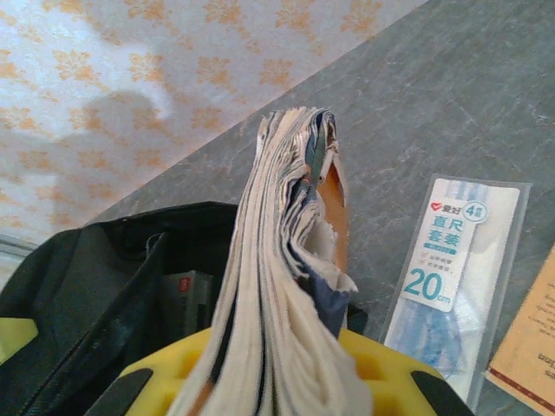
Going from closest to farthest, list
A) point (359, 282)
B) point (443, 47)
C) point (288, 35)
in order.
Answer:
point (359, 282) < point (443, 47) < point (288, 35)

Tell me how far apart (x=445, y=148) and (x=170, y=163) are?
1.568 ft

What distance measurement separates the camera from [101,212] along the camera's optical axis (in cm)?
72.3

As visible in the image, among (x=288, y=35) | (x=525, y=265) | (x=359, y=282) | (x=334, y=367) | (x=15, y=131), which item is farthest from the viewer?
(x=15, y=131)

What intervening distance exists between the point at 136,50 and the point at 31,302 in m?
0.338

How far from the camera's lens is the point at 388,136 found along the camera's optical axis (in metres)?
0.412

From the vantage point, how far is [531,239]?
293 millimetres

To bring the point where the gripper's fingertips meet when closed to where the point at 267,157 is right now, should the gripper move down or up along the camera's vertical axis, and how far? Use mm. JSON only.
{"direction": "up", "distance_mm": 49}

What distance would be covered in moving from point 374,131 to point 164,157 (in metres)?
0.393

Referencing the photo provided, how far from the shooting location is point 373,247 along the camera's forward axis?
14.44 inches

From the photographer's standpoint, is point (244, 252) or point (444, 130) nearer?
point (244, 252)

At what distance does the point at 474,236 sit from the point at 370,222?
105 millimetres

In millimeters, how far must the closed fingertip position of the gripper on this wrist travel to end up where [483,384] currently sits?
266

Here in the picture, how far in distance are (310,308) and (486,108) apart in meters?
0.381

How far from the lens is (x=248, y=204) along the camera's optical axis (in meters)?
0.085

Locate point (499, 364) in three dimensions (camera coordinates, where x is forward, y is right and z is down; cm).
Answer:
(25.7, 16.7, 12.2)

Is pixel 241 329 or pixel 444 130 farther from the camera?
pixel 444 130

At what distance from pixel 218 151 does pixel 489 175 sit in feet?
1.324

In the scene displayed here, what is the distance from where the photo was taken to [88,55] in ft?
1.485

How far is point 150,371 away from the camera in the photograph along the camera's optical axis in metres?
0.063

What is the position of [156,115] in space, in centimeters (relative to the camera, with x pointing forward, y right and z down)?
(55.2, -20.4, -14.6)

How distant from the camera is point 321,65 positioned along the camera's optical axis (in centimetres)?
52.3

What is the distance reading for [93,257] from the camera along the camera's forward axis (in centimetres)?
32.7

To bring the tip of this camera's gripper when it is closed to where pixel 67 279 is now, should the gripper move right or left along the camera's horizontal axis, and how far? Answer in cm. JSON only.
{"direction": "left", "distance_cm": 20.0}

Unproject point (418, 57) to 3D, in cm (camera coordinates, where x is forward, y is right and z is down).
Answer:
(43.4, 17.7, -19.1)

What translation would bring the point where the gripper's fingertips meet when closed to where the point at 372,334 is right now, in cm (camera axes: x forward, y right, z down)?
(23.8, 8.9, 9.2)
